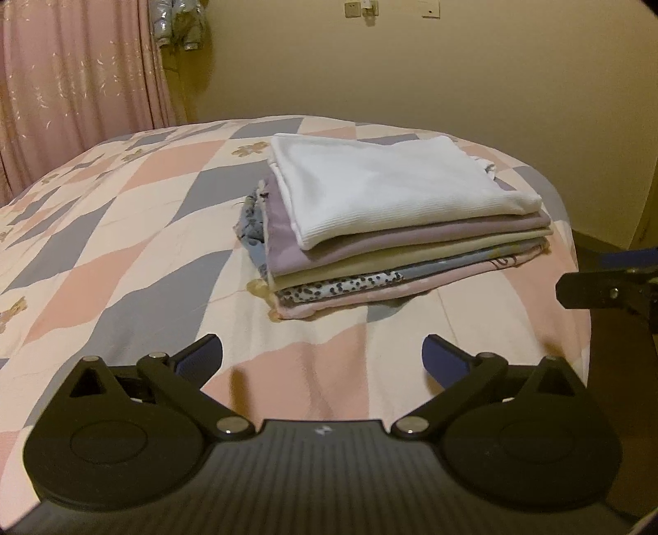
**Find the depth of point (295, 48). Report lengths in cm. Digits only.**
145.3

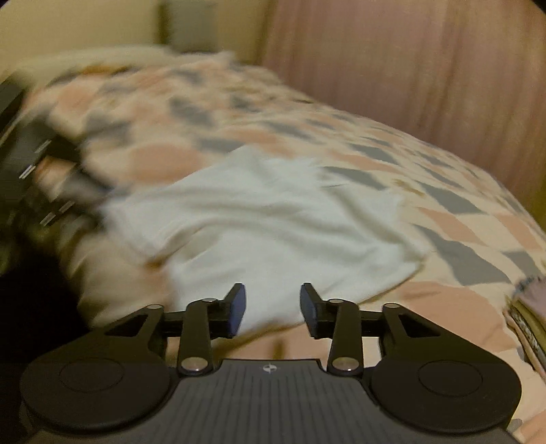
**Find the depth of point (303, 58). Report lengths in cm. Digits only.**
174.5

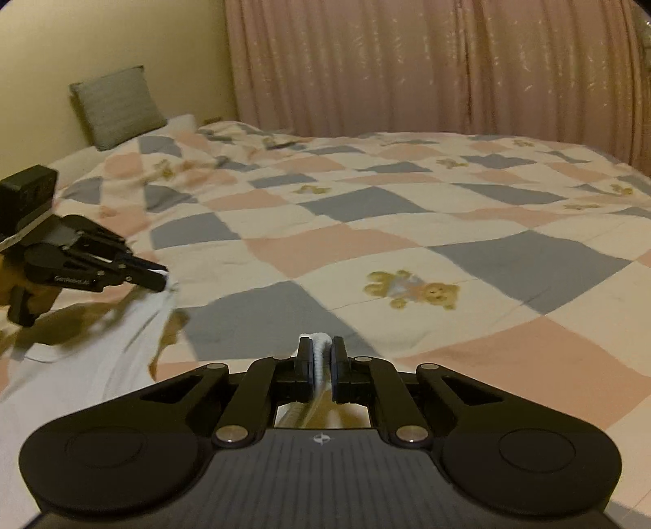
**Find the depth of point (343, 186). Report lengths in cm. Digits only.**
54.8

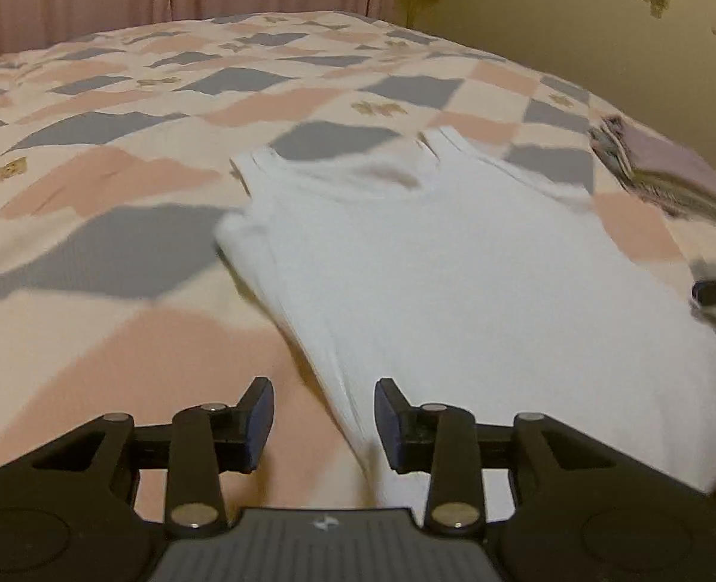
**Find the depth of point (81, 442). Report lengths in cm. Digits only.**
7.7

